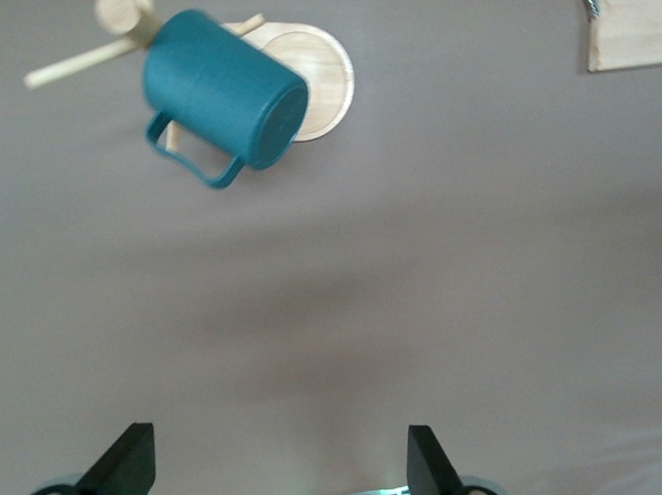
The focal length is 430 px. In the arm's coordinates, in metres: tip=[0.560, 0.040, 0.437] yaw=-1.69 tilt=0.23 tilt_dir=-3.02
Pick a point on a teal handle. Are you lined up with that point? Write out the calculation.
Teal handle: pixel (158, 124)
Where the gripper would land: (284, 216)
Error right in the picture ≈ -0.097 m
Error up in the picture ≈ 0.117 m
Picture right, in the arm's axes = (cos(yaw), sin(yaw)) = (cos(-1.69), sin(-1.69)) = (-0.119, -0.993)
Picture up, in the arm's axes = (-sin(yaw), cos(yaw)) = (0.993, -0.119)
Move = error right × picture right + error up × picture up = -0.097 × (-0.119, -0.993) + 0.117 × (0.993, -0.119) = (0.128, 0.082) m
Target = tip + move = (0.560, 0.040) + (0.128, 0.082) = (0.688, 0.122) m
Distance to move = √(0.128² + 0.082²) = 0.152 m
Lined up (within 0.02 m)? 0.152 ≥ 0.02, so no
